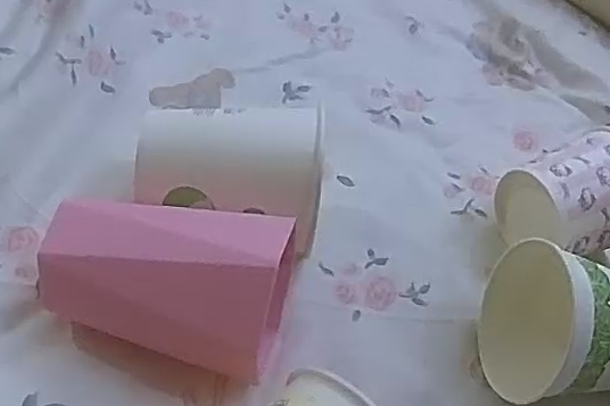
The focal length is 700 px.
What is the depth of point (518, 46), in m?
0.478
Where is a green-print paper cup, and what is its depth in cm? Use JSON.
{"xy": [576, 331], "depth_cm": 25.8}
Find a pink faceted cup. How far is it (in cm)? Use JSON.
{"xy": [166, 286], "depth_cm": 26.2}
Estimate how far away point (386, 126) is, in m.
0.407
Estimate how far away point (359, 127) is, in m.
0.404
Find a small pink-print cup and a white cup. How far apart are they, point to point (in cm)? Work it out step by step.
Small pink-print cup: pixel (576, 189), depth ~ 31.6 cm
White cup: pixel (229, 166), depth ~ 29.8 cm
Gap in the image plane ~ 17.5 cm
Depth gap = 31.6 - 29.8 = 1.8 cm
Straight-line distance = sqrt(gap in the image plane**2 + depth gap**2) = sqrt(17.5**2 + 1.8**2) = 17.6 cm
